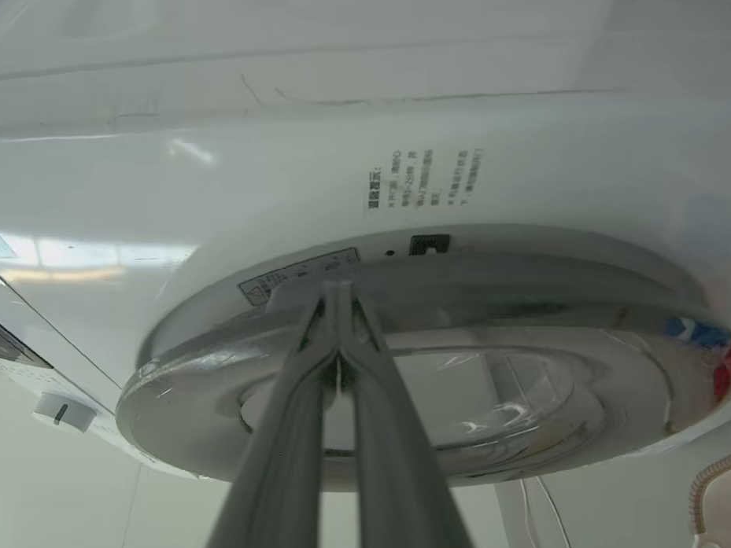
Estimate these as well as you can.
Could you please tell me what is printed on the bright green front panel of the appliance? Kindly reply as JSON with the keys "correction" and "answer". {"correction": "The front panel is white, not bright green.", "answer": "Several short lines of small dark text in Chinese characters."}
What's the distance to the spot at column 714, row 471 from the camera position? 42.4 centimetres or so.
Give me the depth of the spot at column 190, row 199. 16.2 centimetres from the camera.
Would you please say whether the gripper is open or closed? Closed, fingertips together
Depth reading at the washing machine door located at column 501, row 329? Maybe 16.8 centimetres.
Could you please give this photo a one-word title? Laundry
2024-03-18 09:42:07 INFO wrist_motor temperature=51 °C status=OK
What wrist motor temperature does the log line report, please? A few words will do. 51 °C
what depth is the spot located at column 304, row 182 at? Depth: 16.2 centimetres.
